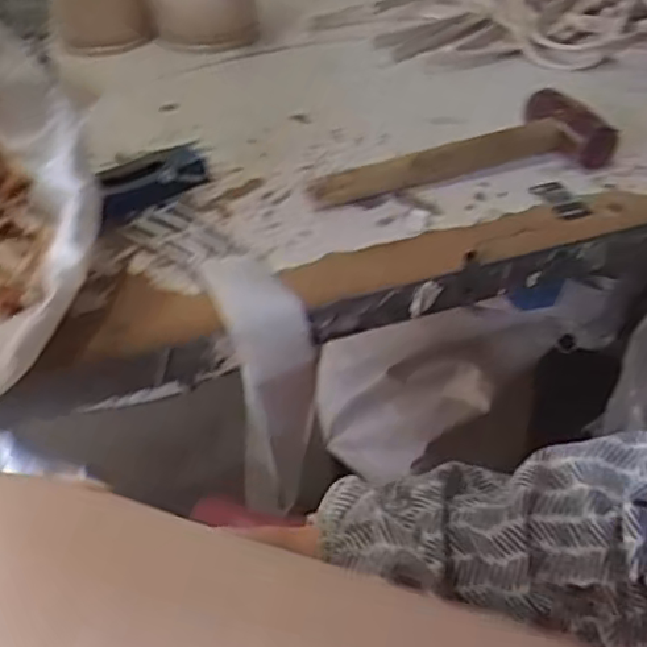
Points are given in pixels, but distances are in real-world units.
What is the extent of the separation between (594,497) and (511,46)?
2.313 ft

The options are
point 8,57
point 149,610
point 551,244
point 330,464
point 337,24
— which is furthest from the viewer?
point 330,464

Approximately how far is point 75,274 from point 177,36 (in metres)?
0.724

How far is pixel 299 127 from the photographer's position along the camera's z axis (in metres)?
0.805

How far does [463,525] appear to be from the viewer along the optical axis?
1.375ft

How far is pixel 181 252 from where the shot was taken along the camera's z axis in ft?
2.002

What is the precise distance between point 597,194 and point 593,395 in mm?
513

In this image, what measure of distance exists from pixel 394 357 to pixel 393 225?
50.1 cm

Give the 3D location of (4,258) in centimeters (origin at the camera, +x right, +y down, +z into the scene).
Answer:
(-24.7, -5.0, 57.9)

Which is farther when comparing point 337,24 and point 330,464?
point 330,464

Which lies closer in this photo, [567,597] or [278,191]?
[567,597]

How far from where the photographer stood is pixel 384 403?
118.5 centimetres

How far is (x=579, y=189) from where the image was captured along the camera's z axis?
2.335 feet

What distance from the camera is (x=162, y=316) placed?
1.901ft

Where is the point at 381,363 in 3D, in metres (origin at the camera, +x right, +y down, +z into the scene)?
(0.088, 0.060, 1.151)

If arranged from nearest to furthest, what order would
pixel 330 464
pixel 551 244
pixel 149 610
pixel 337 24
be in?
pixel 149 610 → pixel 551 244 → pixel 337 24 → pixel 330 464

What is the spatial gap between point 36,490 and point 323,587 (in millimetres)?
124

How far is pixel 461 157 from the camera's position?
709 mm

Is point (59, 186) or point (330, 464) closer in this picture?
point (59, 186)

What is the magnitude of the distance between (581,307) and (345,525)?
2.612 ft

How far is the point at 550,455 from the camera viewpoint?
443 millimetres

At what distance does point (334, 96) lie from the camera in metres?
0.976

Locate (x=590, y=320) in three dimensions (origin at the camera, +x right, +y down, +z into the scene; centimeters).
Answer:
(40.2, -0.4, 114.3)
